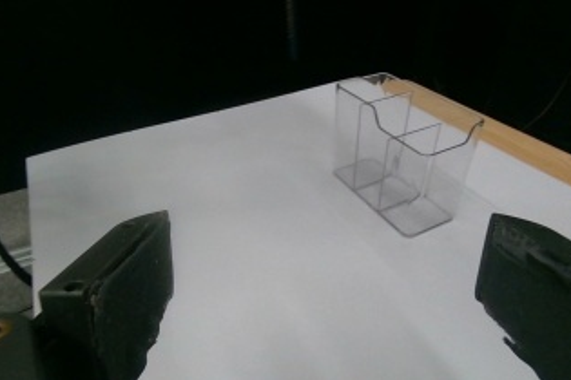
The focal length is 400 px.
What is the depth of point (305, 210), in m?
0.390
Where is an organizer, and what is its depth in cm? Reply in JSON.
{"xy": [383, 149], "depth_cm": 34.0}
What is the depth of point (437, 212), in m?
0.351
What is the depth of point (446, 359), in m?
0.261
